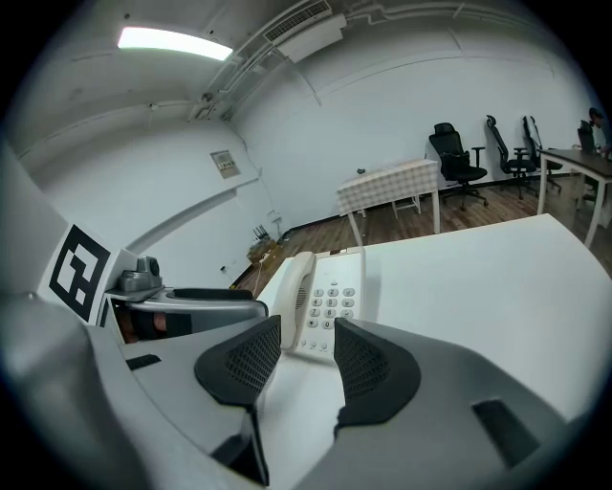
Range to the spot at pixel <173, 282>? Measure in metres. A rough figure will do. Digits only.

1.5

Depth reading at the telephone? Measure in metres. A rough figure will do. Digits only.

0.2

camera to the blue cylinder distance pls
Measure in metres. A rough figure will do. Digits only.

not found

